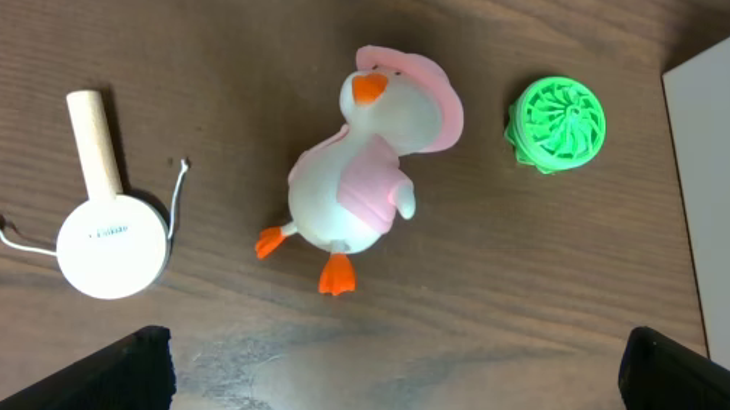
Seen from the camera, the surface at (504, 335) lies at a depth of 0.257 meters.
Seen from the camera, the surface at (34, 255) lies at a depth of 0.241 meters.
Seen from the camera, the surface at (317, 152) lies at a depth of 0.224 meters.
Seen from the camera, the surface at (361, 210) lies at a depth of 0.210 meters.
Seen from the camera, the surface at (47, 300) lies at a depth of 0.239 meters.
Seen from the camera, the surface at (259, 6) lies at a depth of 0.268 meters.
